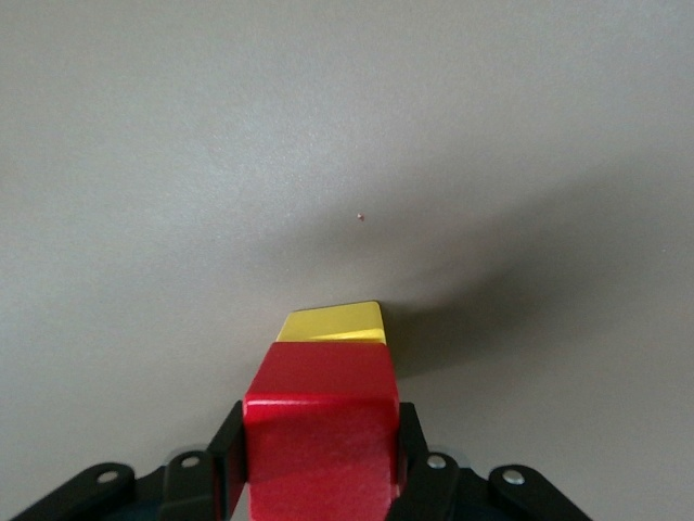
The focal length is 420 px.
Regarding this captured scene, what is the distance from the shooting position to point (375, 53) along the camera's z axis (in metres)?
0.204

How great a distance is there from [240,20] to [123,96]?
0.227ft

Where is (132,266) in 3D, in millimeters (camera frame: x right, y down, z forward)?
(-116, 1, 223)

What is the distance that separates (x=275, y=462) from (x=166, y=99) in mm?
176

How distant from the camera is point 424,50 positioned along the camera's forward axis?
20.3cm

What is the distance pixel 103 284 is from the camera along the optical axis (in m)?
0.225

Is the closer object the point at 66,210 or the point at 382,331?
the point at 382,331

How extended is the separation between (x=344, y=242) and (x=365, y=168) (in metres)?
0.039

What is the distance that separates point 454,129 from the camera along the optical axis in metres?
0.210

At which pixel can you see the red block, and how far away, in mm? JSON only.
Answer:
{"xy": [320, 435], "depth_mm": 133}

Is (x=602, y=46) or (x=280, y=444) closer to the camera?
(x=280, y=444)

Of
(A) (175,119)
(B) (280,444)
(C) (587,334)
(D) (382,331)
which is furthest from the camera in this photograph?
(C) (587,334)

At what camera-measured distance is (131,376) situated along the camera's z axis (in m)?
0.234

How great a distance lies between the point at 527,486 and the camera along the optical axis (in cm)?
10.2

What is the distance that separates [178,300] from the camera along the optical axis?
22.6 centimetres

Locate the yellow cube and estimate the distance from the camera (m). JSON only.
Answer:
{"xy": [332, 322], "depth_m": 0.202}

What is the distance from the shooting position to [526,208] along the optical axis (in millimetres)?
218

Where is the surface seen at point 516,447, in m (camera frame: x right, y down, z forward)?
(0.097, 0.106, 0.244)

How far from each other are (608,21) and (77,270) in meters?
0.298
